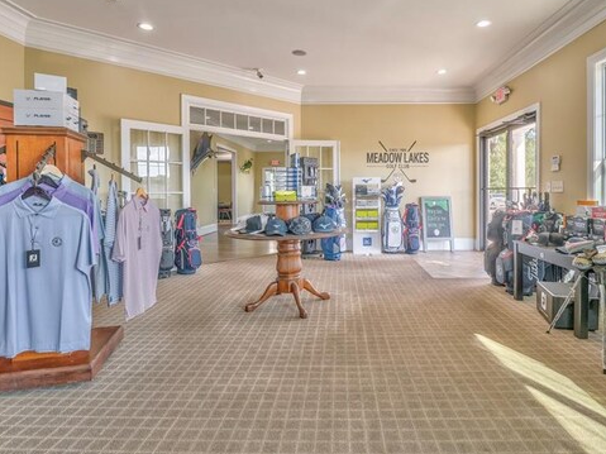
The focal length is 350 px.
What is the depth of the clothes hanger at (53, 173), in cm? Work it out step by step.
Edge pixels: (41, 169), (64, 176)
Actual size ≈ 14.8 cm
Size in the image = √((64 - 41)² + (176 - 169)²) = 24 px
Distance = focal length · actual size / size in the image = 350 · 14.8 / 24 = 215.8 cm
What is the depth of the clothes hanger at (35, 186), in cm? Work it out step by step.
Edge pixels: (21, 195), (50, 195)
Actual size ≈ 17.0 cm
Size in the image = 50 - 21 = 29 px
Distance = focal length · actual size / size in the image = 350 · 17.0 / 29 = 205.2 cm
